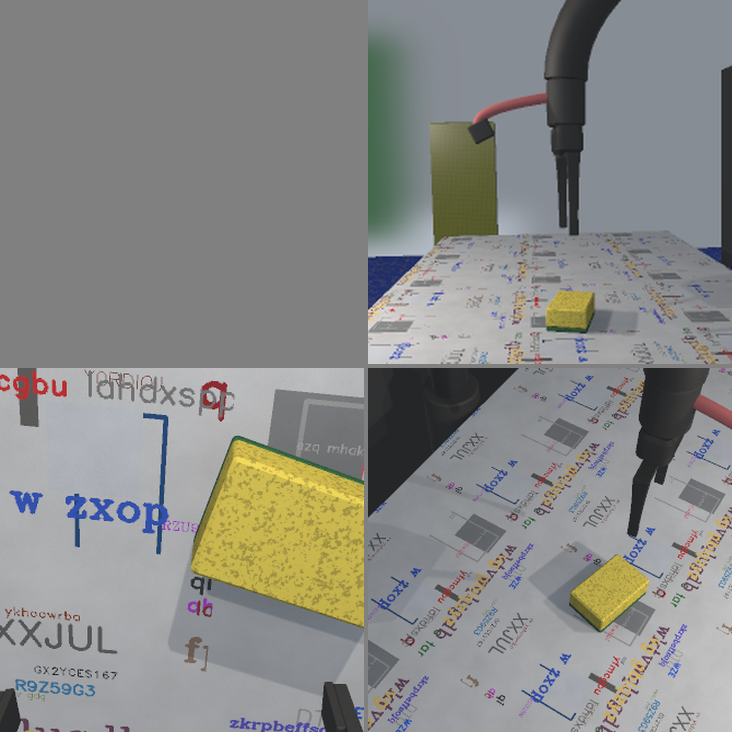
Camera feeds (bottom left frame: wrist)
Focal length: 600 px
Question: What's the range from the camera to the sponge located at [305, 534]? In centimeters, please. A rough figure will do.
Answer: 25 centimeters.

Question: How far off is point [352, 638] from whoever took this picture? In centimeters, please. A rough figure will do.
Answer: 31 centimeters.

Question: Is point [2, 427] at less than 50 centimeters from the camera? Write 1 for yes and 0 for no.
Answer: 1

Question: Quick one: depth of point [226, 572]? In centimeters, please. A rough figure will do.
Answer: 26 centimeters.

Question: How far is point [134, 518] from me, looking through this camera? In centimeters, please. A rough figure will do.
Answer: 29 centimeters.

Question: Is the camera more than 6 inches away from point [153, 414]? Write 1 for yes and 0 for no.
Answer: 1

